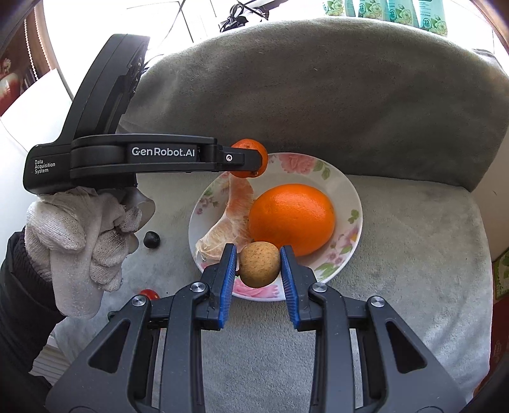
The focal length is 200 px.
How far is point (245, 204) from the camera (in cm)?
20.7
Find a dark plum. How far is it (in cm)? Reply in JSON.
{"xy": [151, 239], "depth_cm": 23.2}
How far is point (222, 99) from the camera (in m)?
0.203
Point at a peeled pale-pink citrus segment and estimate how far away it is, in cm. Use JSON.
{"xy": [234, 219], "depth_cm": 19.0}
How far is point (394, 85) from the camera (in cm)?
12.8
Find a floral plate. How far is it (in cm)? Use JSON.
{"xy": [348, 193], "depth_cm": 18.6}
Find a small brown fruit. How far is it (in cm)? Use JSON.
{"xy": [259, 264], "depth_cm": 11.0}
